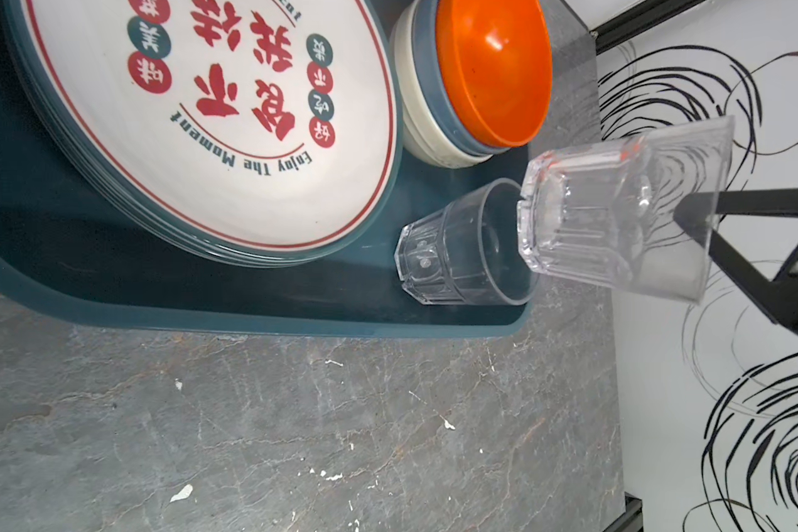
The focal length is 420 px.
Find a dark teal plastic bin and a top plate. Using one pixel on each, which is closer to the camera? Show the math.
Dark teal plastic bin: pixel (4, 200), depth ≈ 17.8 cm
Top plate: pixel (213, 56), depth ≈ 22.3 cm
Compare the depths: 17.8 < 22.3
Closer to the camera: dark teal plastic bin
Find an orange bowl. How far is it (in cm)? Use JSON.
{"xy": [493, 38], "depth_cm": 31.0}
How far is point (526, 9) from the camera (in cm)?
30.4
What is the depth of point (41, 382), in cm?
19.0
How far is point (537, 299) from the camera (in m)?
0.51
